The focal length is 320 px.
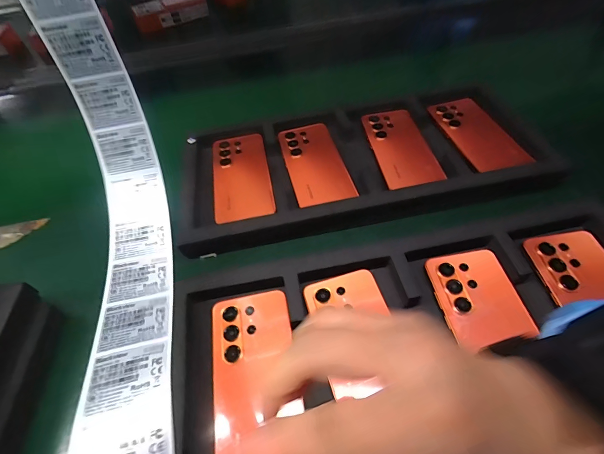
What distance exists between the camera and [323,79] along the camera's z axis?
193.8 centimetres

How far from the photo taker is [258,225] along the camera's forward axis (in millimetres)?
394

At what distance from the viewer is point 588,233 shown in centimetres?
35.6

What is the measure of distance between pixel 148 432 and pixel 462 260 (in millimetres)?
320

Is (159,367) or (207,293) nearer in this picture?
(159,367)

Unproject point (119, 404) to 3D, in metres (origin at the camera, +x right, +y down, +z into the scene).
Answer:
(-0.093, 0.091, 0.167)

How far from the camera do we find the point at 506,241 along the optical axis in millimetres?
345

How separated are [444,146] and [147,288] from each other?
15.92 inches

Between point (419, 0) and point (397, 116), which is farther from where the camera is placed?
point (419, 0)

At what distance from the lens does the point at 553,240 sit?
354 millimetres

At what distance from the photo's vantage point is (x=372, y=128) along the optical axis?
485 mm

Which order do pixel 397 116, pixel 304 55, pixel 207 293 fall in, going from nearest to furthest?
1. pixel 207 293
2. pixel 397 116
3. pixel 304 55

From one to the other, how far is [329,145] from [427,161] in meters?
0.14

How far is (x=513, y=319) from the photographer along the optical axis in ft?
1.01

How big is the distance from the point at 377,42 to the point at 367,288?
5.562 feet

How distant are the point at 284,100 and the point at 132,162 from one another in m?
2.03

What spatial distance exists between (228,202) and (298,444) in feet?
1.13

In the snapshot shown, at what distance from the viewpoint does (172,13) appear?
82.8 cm

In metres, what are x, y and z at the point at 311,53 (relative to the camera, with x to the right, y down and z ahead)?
(0.053, -0.990, 1.857)

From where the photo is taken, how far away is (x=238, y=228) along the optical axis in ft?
1.30

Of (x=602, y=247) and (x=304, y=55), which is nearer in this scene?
(x=602, y=247)

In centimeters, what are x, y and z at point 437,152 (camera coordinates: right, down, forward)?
(18.6, -10.2, 44.2)

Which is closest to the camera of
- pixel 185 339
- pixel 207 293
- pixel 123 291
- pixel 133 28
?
pixel 123 291
